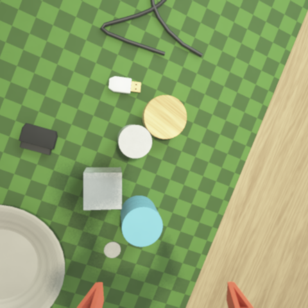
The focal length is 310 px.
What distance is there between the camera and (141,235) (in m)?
0.342

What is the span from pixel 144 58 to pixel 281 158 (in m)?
0.914

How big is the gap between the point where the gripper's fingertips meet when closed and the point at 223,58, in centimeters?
30.9

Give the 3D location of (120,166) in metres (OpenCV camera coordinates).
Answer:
(-0.042, 0.015, 0.386)

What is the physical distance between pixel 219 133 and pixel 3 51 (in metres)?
0.275

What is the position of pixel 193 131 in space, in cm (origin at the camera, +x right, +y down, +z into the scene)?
(5.1, -2.9, 39.5)

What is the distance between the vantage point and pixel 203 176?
40.2cm

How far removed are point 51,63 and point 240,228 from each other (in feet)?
3.200

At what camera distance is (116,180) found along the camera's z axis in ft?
1.132

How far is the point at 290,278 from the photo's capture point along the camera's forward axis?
3.904ft

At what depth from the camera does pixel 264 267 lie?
116.9 cm

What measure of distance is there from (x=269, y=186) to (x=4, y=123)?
3.284 ft

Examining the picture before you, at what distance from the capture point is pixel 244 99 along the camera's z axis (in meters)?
0.400

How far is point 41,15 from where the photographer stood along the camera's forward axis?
14.07 inches

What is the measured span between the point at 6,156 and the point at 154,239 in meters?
0.197

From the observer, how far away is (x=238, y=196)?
1.126 m

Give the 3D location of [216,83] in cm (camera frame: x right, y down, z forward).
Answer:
(8.1, -9.1, 39.3)

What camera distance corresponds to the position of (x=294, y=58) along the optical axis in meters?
1.104

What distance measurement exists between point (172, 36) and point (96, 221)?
24.9 centimetres
